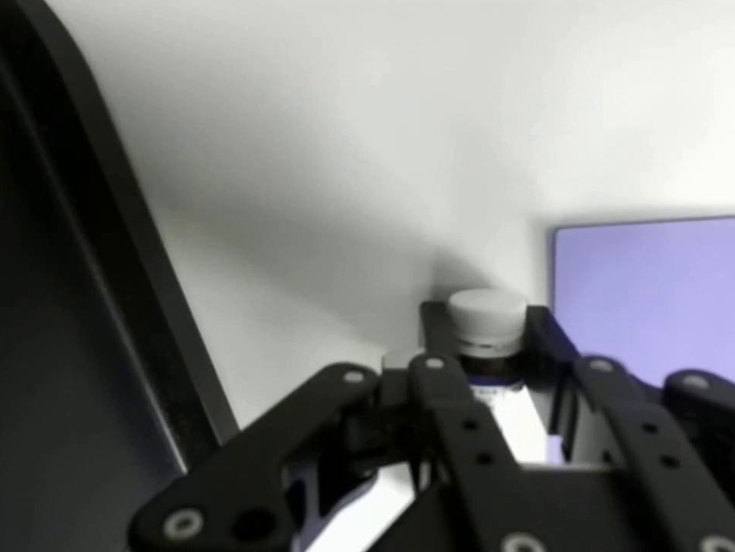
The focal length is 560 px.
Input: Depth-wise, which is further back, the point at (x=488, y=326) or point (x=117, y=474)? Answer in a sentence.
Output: Out of the point at (x=488, y=326) and point (x=117, y=474), the one further from the camera is point (x=117, y=474).
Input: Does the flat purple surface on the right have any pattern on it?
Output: No, the part in view is a plain, solid purple.
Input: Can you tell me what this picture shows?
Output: A black robot gripper holds a small white-capped container over a white surface, with a purple flat object on the right and a large black object on the left.
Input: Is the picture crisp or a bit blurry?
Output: A bit blurry
